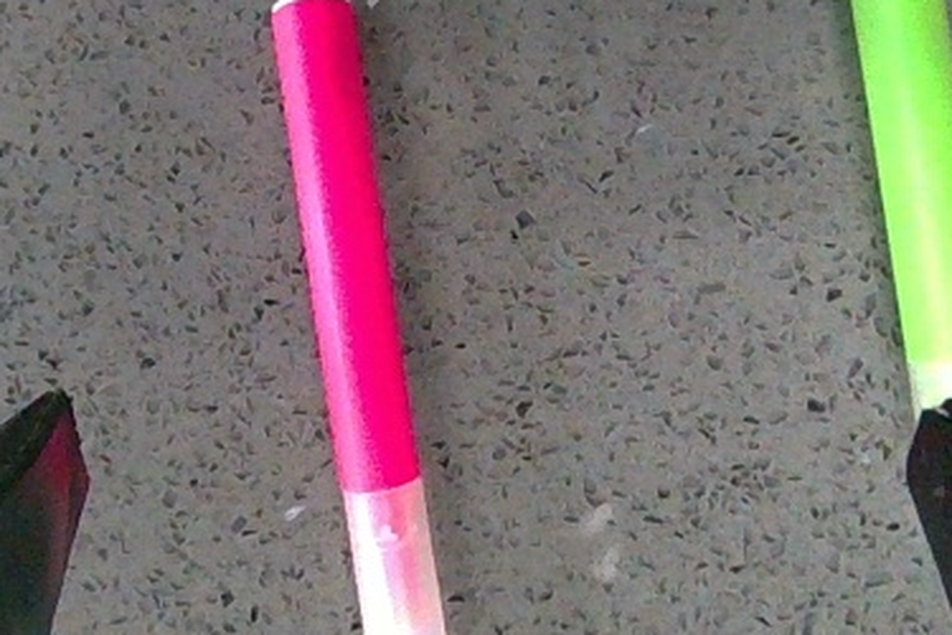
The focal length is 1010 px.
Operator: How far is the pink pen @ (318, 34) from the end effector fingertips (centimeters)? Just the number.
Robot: 10.3
